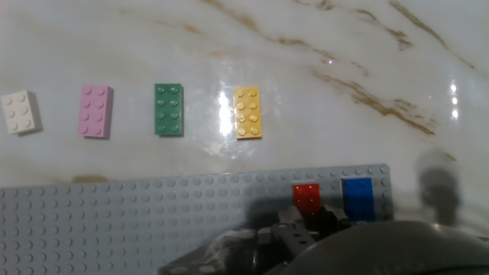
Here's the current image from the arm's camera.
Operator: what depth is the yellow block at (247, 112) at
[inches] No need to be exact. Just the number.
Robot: 9
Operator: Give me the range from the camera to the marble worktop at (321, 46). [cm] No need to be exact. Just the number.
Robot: 23
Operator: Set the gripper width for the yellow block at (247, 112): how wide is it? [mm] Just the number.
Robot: 16
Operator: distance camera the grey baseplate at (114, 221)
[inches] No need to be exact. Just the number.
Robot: 8
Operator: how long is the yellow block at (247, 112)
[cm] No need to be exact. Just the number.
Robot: 3
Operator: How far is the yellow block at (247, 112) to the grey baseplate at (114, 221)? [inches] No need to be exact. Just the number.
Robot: 4
